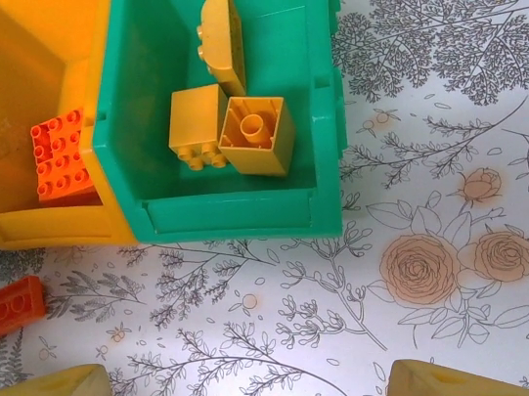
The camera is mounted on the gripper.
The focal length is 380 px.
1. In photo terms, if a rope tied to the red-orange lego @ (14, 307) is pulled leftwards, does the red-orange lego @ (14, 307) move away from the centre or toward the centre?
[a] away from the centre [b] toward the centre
[a]
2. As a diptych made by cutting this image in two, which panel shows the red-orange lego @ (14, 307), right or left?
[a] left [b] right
[a]
